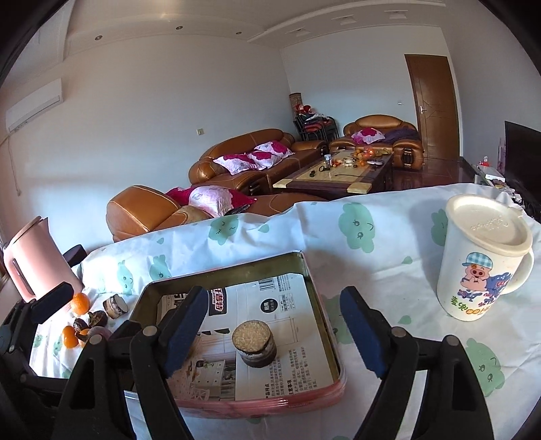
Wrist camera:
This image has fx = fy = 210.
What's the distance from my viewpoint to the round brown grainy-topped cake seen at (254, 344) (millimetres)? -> Approximately 147 mm.
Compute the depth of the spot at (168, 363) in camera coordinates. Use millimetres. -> Roughly 61 mm from the viewpoint.
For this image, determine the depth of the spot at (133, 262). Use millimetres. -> The spot at (133, 262) sits about 288 mm away.
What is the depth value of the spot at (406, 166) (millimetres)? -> The spot at (406, 166) sits about 2508 mm away.
